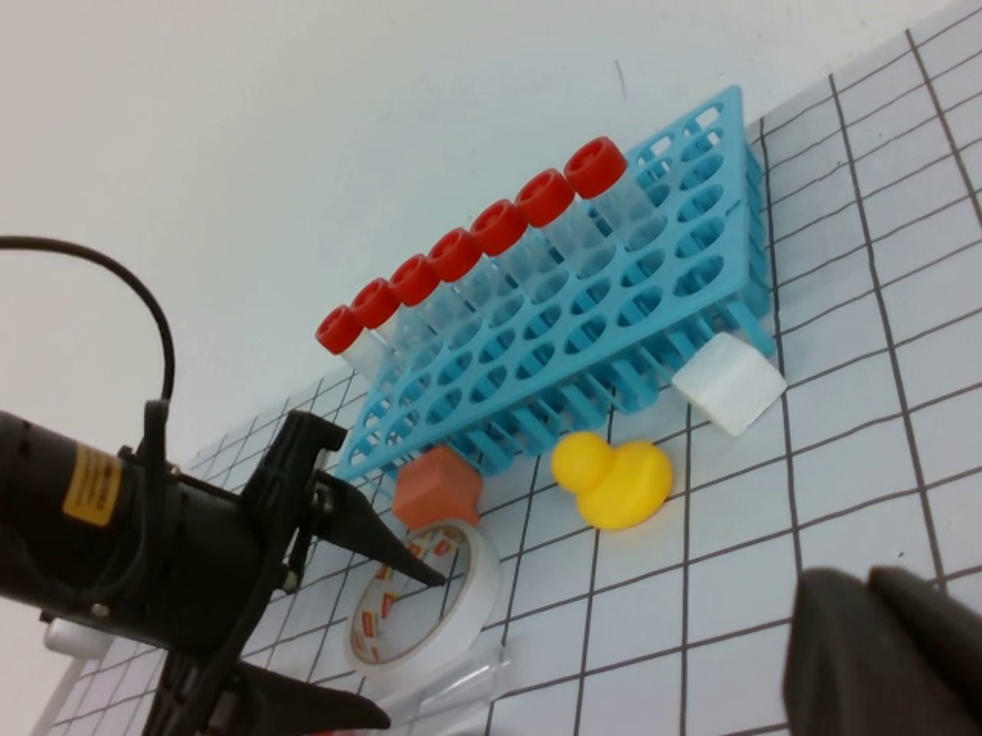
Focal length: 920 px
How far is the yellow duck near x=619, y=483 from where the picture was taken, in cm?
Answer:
39.4cm
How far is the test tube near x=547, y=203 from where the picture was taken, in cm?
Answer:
45.2cm
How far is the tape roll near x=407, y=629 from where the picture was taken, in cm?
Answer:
45.4cm
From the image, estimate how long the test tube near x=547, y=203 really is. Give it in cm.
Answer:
5.8cm
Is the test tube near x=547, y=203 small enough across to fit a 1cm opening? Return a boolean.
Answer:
false
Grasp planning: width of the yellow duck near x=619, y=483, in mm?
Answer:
49mm
